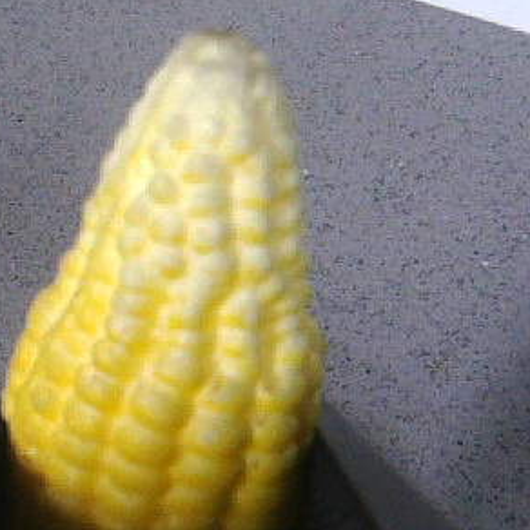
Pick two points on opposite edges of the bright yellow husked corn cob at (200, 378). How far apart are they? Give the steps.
True size ≈ 3.7 cm
Endpoints: (11, 361), (318, 390)
Apparent size = sqrt((318 - 11)^2 + (390 - 361)^2) = 308 px
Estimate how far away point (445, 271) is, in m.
0.47
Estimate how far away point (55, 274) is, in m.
0.50
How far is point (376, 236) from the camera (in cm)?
48.1
